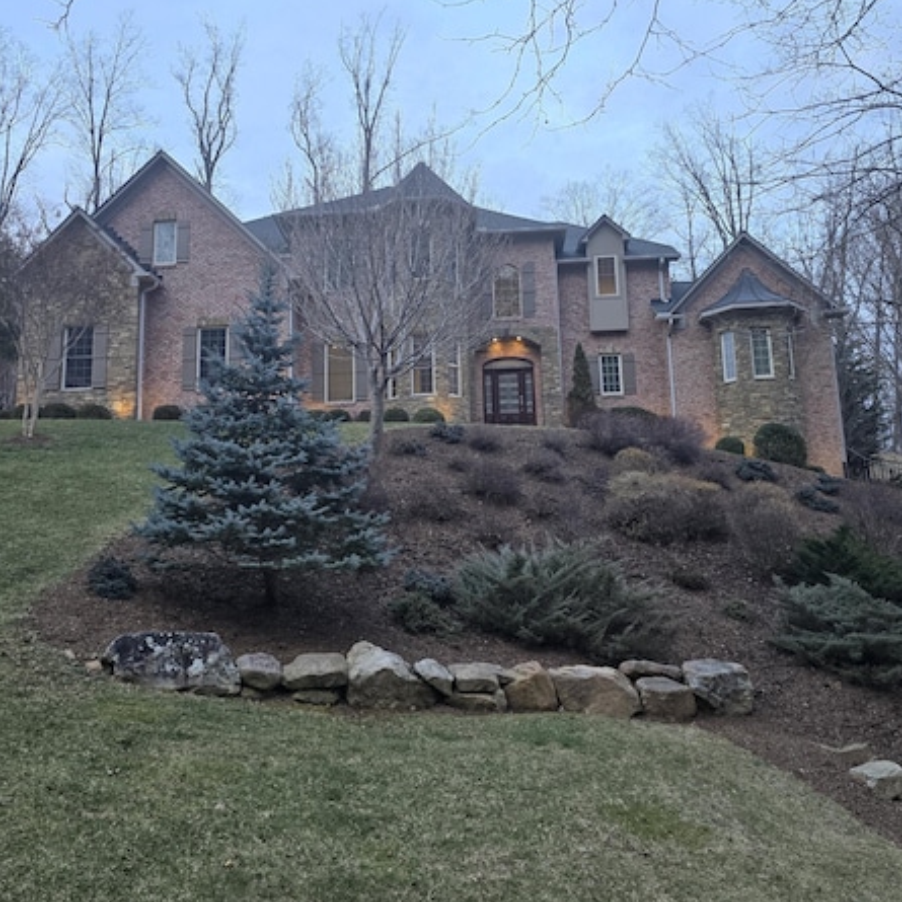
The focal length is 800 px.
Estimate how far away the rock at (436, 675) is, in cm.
576.2
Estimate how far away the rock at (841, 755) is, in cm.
554.3
